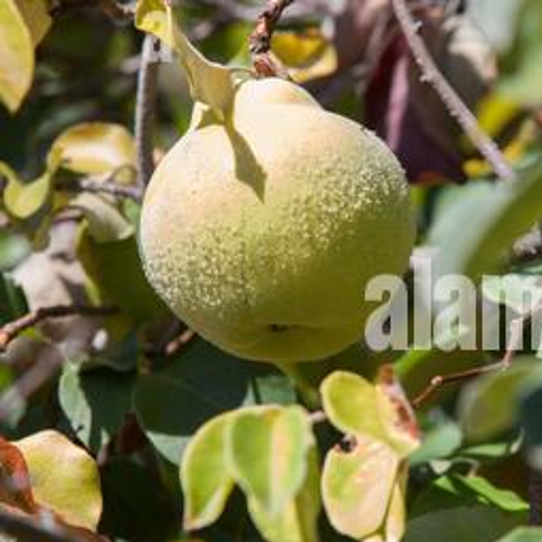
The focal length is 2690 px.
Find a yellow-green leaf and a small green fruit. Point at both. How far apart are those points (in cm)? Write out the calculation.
Yellow-green leaf: at (205, 474), depth ≈ 75.6 cm
Small green fruit: at (276, 225), depth ≈ 84.3 cm
Gap in the image plane ≈ 7.5 cm
Depth gap = 84.3 - 75.6 = 8.7 cm
Straight-line distance = √(gap in the image plane² + depth gap²) = √(7.5² + 8.7²) = 11.5 cm
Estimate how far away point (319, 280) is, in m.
0.853
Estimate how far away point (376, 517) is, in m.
0.808
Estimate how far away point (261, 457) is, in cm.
72.9
